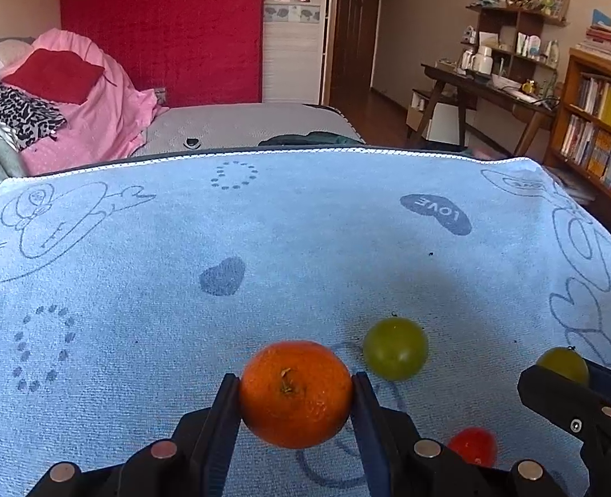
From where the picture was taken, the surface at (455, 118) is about 2.571 meters away.
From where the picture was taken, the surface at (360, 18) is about 4.525 meters away.
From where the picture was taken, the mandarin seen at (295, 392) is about 0.101 meters away.
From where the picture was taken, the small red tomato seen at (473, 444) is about 0.127 meters away.
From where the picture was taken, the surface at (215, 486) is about 0.069 meters away.
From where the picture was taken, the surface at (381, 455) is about 0.074 meters away.
